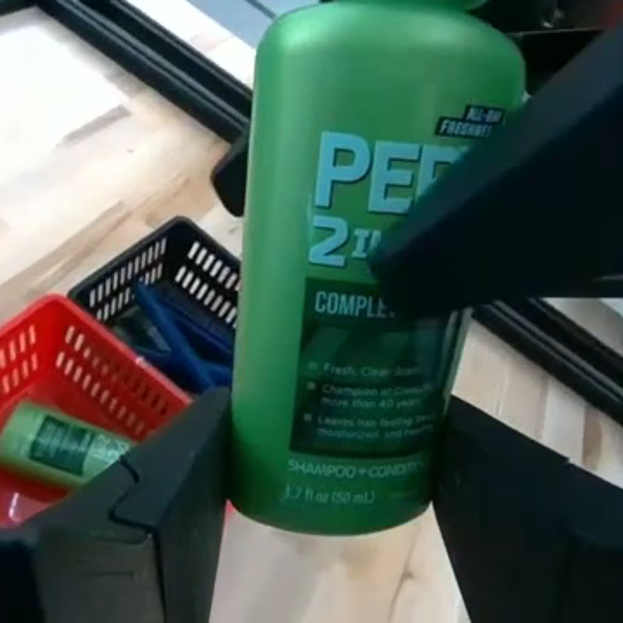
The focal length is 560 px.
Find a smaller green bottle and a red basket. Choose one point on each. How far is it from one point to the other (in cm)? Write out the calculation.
Smaller green bottle: at (64, 447), depth ≈ 29.4 cm
Red basket: at (11, 390), depth ≈ 32.0 cm
Difference across the image ≈ 4.9 cm
Depth difference = 32.0 - 29.4 = 2.6 cm
Distance = √(difference across the image² + depth difference²) = √(4.9² + 2.6²) = 5.5 cm
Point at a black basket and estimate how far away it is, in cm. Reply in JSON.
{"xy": [149, 269], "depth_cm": 38.6}
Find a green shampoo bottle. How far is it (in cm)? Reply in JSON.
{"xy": [314, 381], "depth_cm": 8.4}
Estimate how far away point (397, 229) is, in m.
0.072
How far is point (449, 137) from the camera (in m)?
0.074
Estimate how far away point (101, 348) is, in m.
0.312
